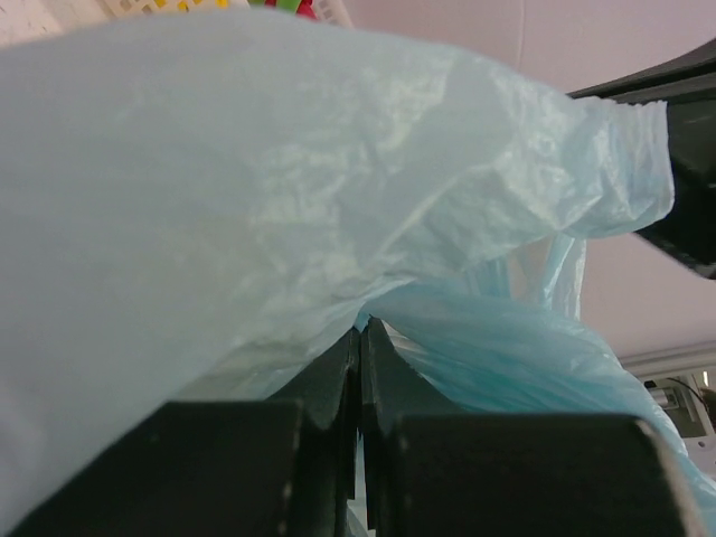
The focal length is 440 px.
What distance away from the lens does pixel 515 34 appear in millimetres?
465

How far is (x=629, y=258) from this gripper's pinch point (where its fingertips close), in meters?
0.57

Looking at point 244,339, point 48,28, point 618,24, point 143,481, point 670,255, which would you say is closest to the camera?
point 143,481

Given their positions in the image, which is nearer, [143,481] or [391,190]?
[143,481]

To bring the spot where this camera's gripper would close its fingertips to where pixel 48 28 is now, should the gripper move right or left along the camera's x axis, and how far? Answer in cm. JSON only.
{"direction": "left", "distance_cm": 18.4}

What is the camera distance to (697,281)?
1.968 feet

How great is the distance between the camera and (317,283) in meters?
0.11

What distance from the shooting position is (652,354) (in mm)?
688

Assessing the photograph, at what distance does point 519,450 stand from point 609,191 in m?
0.12

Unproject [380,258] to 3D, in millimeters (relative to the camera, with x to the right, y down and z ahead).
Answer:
(4, -3, 116)

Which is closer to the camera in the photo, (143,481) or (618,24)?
(143,481)

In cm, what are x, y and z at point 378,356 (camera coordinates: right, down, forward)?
(0.3, 2.1, 10.7)

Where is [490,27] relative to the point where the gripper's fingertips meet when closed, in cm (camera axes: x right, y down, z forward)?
(13.7, -27.8, 31.6)

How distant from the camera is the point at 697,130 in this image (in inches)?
5.26

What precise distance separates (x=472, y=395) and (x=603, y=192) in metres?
0.07

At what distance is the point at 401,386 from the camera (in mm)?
89

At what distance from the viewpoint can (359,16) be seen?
18.85 inches

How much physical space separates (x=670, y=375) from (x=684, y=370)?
0.066ft

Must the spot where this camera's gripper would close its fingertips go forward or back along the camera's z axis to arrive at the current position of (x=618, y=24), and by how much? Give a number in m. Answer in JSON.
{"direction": "forward", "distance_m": 0.293}

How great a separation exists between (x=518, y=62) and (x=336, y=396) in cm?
50.2

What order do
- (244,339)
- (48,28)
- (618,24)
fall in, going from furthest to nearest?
(618,24), (48,28), (244,339)

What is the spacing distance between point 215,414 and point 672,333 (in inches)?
31.27

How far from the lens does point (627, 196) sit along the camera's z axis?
0.13m

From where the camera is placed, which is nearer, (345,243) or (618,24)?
(345,243)

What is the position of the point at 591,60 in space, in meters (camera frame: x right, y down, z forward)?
(0.243, -0.224, 0.466)

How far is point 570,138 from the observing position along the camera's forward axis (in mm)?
127

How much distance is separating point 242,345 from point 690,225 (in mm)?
149
